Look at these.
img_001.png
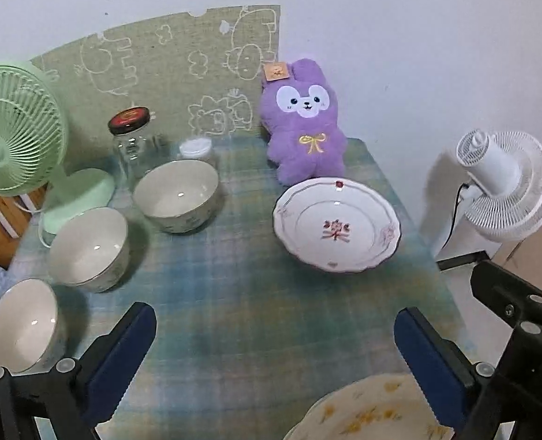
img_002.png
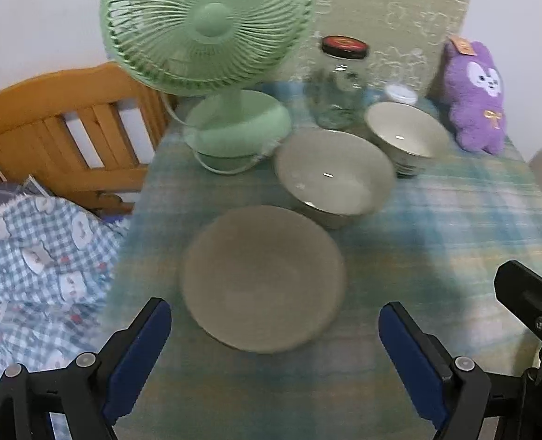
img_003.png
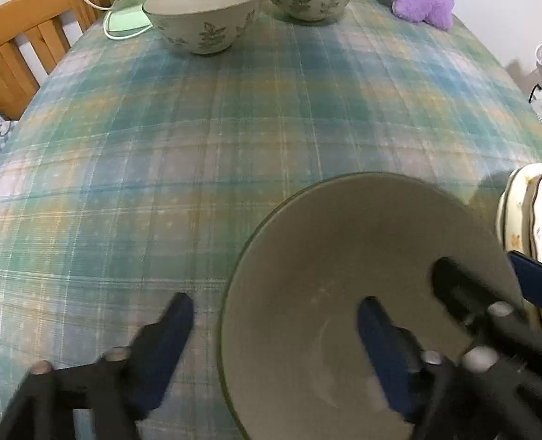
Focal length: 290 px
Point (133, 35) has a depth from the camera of 0.294 meters.
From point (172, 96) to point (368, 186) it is 0.205 meters.
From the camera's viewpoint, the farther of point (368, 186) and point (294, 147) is point (294, 147).
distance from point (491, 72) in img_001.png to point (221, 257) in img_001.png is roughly 0.752 meters
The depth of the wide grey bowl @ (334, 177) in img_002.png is 0.336 meters.
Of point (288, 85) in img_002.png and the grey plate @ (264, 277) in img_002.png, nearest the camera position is the grey plate @ (264, 277) in img_002.png.
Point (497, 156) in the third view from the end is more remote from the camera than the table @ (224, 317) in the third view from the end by 0.132 meters.
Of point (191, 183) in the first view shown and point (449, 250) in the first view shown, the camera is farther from point (449, 250) in the first view shown.
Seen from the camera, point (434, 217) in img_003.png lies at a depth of 0.113 meters.
